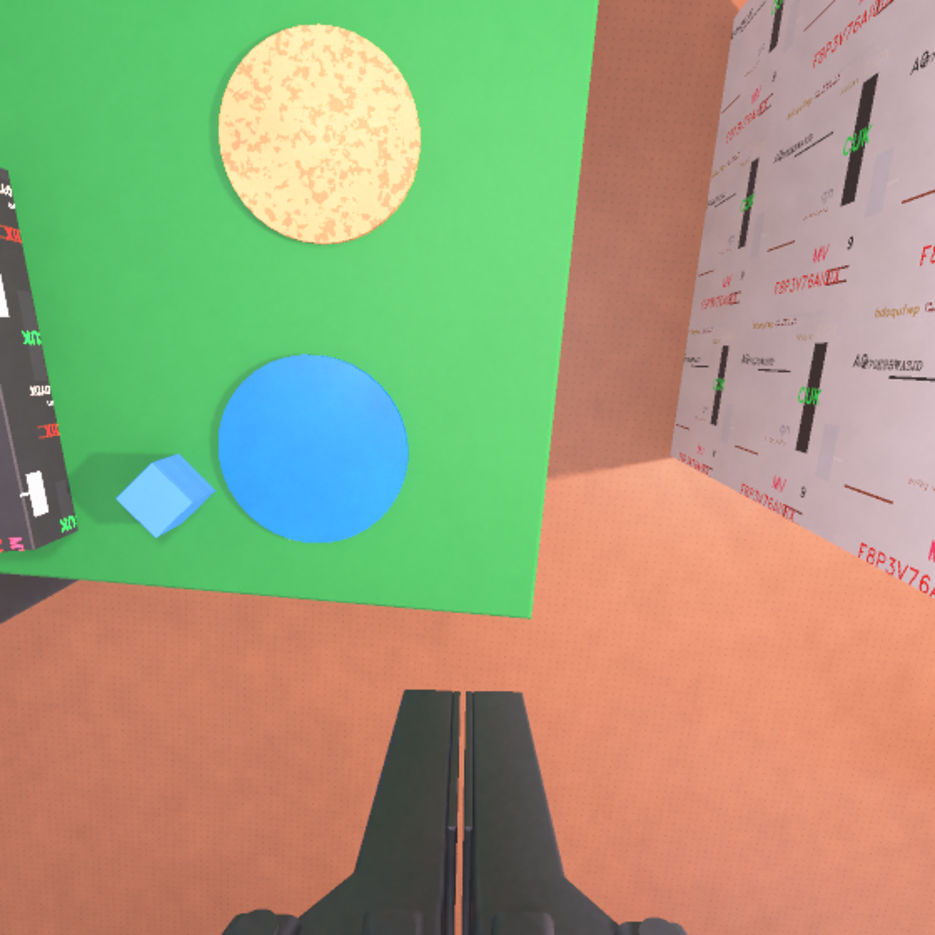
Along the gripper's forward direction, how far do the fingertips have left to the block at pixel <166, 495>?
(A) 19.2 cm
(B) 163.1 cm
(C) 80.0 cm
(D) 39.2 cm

(A)

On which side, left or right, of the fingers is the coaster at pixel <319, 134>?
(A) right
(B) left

(B)

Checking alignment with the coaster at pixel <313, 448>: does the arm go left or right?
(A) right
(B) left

(B)

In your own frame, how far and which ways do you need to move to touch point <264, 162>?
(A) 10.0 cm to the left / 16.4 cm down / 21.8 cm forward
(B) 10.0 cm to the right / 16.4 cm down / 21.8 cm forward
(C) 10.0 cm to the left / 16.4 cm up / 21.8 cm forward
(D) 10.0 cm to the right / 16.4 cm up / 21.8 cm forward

(C)

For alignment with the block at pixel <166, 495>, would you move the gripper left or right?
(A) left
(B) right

(A)

